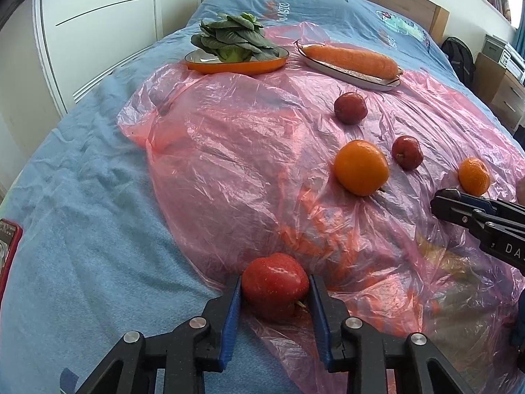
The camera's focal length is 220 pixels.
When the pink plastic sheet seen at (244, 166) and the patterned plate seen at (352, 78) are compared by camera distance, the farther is the patterned plate.
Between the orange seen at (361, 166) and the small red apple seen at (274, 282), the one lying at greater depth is the orange.
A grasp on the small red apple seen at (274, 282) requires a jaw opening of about 3.1 cm.
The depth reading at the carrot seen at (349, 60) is 27.7 cm.
